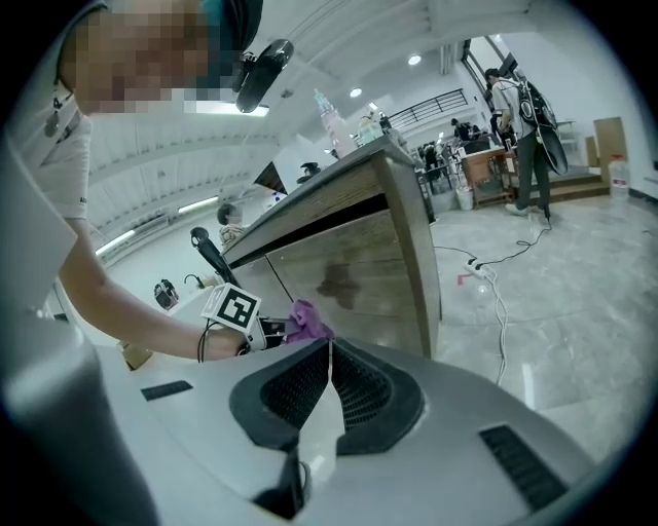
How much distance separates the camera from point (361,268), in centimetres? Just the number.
27.6

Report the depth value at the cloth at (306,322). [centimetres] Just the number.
31.1

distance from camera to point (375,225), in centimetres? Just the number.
22.2

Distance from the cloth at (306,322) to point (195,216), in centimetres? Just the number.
553.4

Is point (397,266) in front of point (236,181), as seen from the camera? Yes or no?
yes

